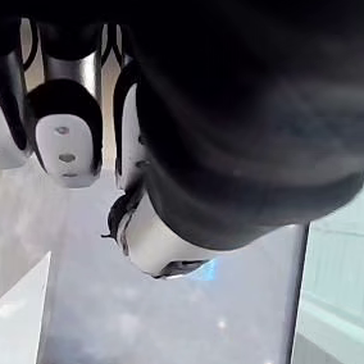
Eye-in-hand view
Depth-wise, the spot at pixel (142,255) or the spot at pixel (173,213): which comes first?
[a] the spot at pixel (142,255)
[b] the spot at pixel (173,213)
Answer: b
When you look at this picture and think about how far things are from the camera, which would you say is nearer, the spot at pixel (88,138) or the spot at pixel (187,171)?
[a] the spot at pixel (187,171)
[b] the spot at pixel (88,138)
Answer: a
Checking: how far is the spot at pixel (228,200) from my camera right now?
[a] 6 cm
[b] 8 cm
[c] 4 cm
[d] 3 cm
Answer: b
In this picture, how far from the camera is the spot at pixel (210,239)?
[a] 10 cm
[b] 5 cm
Answer: a
What's the distance to the spot at pixel (179,206) from the camera position?
[a] 8 cm
[b] 5 cm
Answer: a
